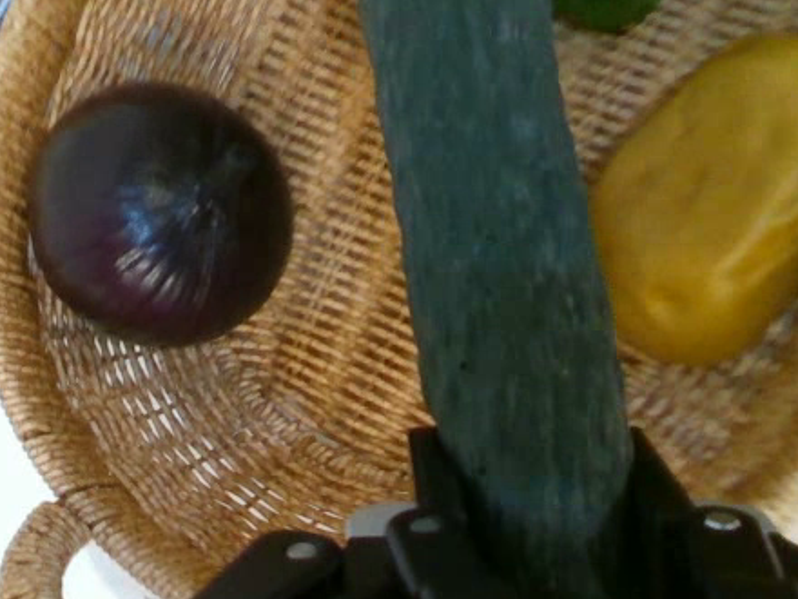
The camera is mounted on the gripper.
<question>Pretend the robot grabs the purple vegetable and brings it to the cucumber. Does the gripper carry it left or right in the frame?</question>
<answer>Right.</answer>
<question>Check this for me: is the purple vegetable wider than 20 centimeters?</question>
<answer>No.</answer>
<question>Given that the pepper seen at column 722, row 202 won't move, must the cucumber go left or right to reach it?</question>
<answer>Right.</answer>
